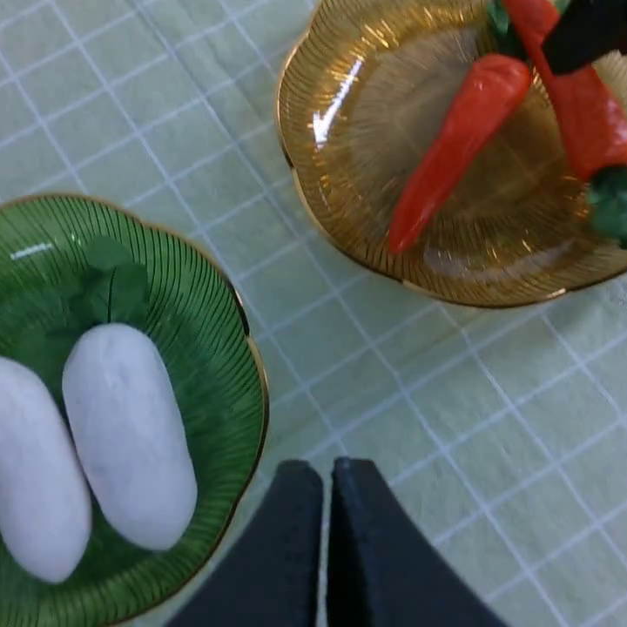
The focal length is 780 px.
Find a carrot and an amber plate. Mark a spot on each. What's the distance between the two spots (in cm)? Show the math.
Carrot: pixel (489, 97), depth ~ 46.6 cm
Amber plate: pixel (509, 251), depth ~ 47.2 cm
Offset in the image plane ~ 9.2 cm
Depth offset = 47.2 - 46.6 = 0.6 cm
Distance = sqrt(offset in the image plane**2 + depth offset**2) = sqrt(9.2**2 + 0.6**2) = 9.2 cm
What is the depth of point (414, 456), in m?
0.45
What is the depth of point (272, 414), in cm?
45.3
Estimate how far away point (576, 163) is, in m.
0.47
